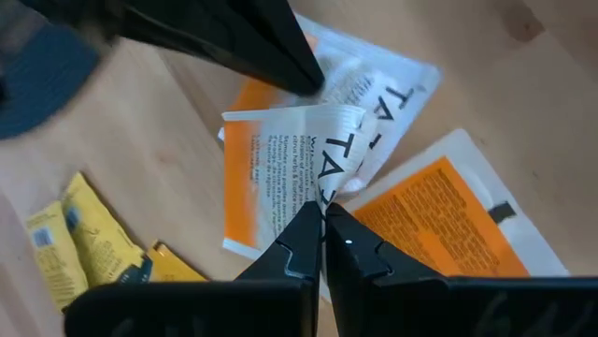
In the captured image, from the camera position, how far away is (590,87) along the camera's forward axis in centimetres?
10.0

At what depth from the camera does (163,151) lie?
0.17 m

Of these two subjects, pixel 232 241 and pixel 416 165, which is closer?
pixel 416 165

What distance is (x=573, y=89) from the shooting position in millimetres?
101

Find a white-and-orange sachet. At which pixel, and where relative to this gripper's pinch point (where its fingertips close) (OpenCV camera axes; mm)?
(276, 177), offset (-19, -14, 13)

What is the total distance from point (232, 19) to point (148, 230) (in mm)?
138

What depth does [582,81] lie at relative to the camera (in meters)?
0.10

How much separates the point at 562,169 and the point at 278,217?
0.339 feet

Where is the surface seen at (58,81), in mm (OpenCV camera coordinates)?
(-150, -54, 191)

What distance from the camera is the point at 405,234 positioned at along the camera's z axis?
0.408 ft

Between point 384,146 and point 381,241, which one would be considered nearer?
point 381,241

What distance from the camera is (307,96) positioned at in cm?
12.3

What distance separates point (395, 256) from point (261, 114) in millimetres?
79

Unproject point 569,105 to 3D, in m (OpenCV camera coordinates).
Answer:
(0.093, -0.021, 0.102)

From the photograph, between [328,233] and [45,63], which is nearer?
[328,233]

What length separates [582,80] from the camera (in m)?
0.10

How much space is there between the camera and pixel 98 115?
0.18 metres

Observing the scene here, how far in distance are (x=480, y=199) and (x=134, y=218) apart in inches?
7.13
